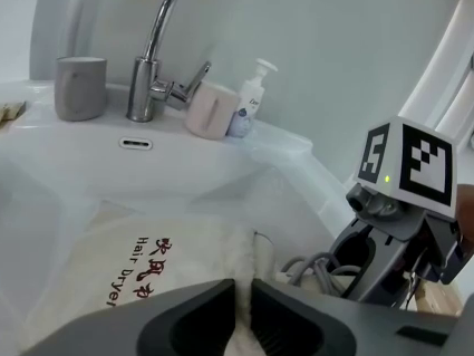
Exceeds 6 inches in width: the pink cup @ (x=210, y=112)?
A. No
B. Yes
A.
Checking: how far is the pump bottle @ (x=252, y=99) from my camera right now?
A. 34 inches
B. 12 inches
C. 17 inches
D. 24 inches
B.
